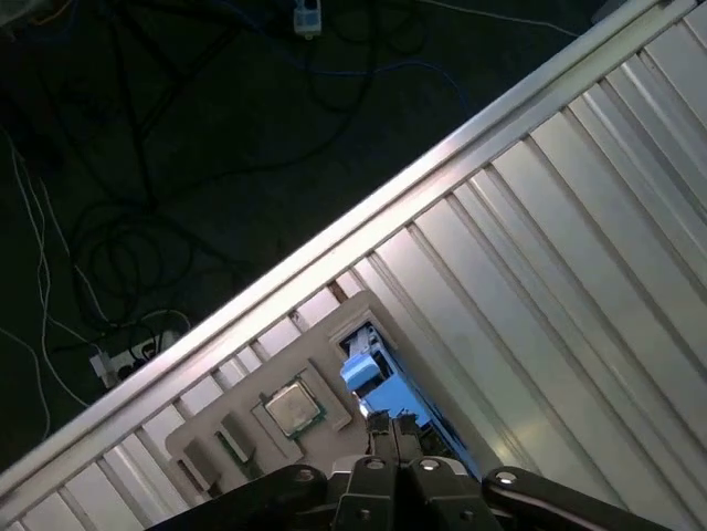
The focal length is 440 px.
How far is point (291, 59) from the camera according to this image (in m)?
1.165

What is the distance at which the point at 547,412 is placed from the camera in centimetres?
35.2

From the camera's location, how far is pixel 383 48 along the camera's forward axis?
1167mm

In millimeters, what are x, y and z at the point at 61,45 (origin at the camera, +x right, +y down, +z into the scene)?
(-785, -604, 1162)

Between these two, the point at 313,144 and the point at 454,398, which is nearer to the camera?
the point at 454,398

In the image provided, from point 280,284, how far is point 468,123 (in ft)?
0.660

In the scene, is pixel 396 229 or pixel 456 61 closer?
pixel 396 229

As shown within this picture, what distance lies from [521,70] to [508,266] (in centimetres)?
102.8

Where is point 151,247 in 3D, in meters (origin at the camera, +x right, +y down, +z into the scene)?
(-0.542, -0.063, 1.172)

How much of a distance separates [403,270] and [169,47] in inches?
44.59

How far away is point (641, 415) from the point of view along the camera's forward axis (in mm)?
352

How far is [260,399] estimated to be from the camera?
0.333m

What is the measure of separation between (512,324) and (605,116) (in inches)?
7.33

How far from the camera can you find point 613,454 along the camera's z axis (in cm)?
35.0

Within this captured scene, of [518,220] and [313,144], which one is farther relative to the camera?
[313,144]

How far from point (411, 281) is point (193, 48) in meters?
1.111

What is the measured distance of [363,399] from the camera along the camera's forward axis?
0.204 m

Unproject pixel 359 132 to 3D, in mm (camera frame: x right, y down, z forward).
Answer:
(17, -369, 1165)

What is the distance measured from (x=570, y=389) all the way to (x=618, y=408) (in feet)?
0.137

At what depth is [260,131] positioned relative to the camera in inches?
45.84

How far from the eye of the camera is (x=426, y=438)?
200 millimetres
